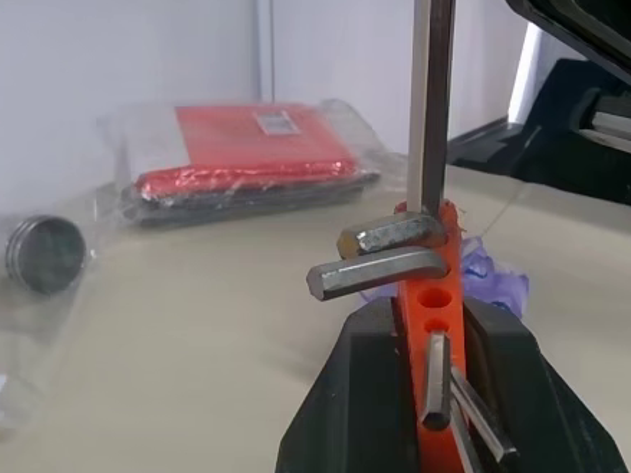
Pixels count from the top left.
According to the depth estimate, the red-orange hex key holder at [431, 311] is 7.8 centimeters from the camera.
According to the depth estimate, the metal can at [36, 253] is 40.9 centimeters from the camera.
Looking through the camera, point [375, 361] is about 7.4 centimeters away.
